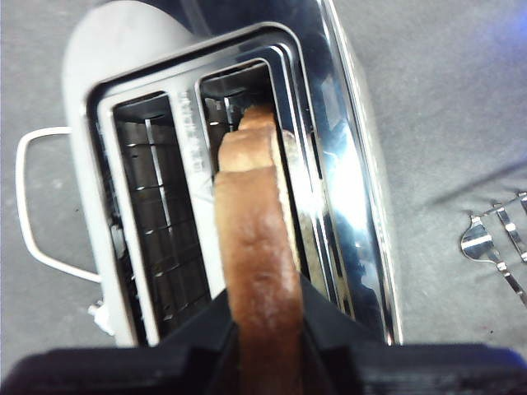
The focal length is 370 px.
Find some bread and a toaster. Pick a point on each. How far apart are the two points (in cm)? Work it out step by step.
Bread: pixel (257, 242), depth ≈ 8.7 cm
Toaster: pixel (163, 76), depth ≈ 18.6 cm
Gap in the image plane ≈ 8.6 cm
Depth gap = 18.6 - 8.7 = 9.9 cm
Total distance = sqrt(gap in the image plane^2 + depth gap^2) = sqrt(8.6^2 + 9.9^2) = 13.1 cm
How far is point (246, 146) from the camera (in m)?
0.10
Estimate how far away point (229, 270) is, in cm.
8.8
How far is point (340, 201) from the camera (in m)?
0.17
